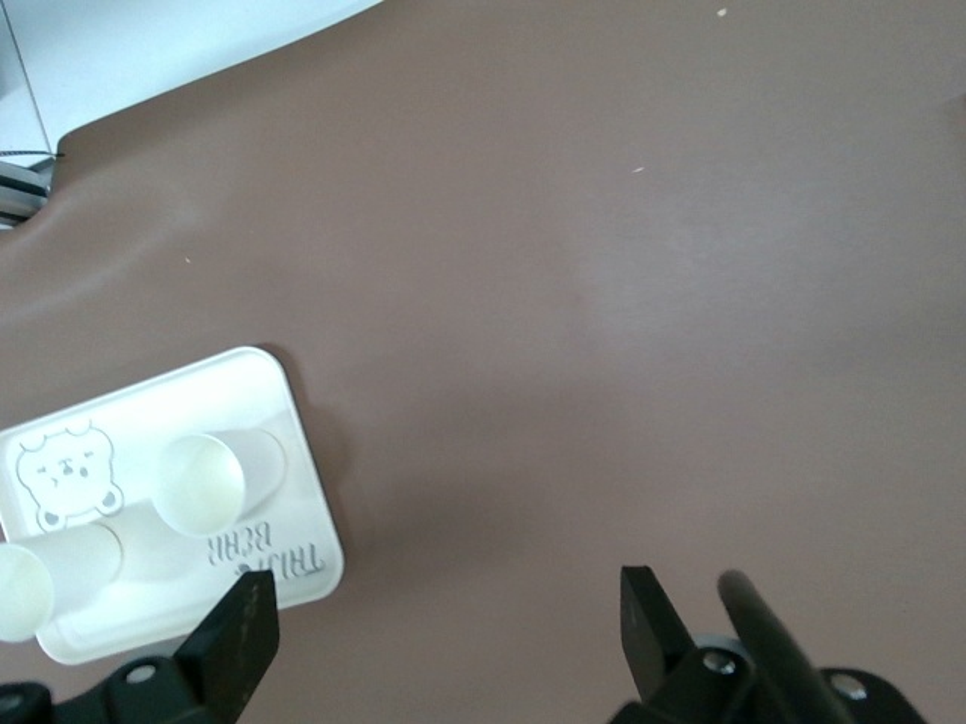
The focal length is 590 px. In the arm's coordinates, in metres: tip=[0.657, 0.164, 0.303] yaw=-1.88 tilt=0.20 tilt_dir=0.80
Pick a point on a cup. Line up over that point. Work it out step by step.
Cup: pixel (216, 475)
Going straight down, the gripper lands at: (537, 427)
Gap right in the image ≈ -0.233 m
Gap up in the image ≈ -0.028 m
Image right, in the arm's axes = (cos(yaw), sin(yaw)) = (cos(-1.88), sin(-1.88)) = (-0.304, -0.953)
Image up, in the arm's axes = (-sin(yaw), cos(yaw)) = (0.953, -0.304)
Move = gap right × image right + gap up × image up = -0.233 × (-0.304, -0.953) + (-0.028) × (0.953, -0.304) = (0.044, 0.231) m
Goal = tip + move = (0.657, 0.164) + (0.044, 0.231) = (0.701, 0.395) m
Distance to move = √(0.044² + 0.231²) = 0.235 m
Lined up before moving (within 0.02 m)? 0.235 ≥ 0.02, so no
